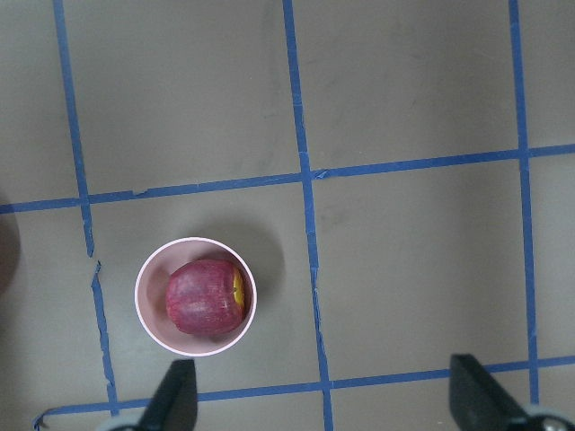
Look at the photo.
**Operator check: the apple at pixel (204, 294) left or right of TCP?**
The apple at pixel (204, 294)? left.

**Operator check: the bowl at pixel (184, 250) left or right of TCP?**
The bowl at pixel (184, 250)? left.

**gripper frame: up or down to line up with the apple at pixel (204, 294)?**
It's down in the gripper's frame.

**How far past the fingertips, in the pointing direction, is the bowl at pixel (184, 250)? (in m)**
0.281 meters ahead.

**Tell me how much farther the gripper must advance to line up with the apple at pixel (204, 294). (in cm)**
About 23.2 centimeters.

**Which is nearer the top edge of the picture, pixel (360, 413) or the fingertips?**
The fingertips are closer to the top edge than pixel (360, 413).

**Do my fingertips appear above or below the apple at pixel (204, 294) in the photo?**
In the photo, the fingertips are below the apple at pixel (204, 294).

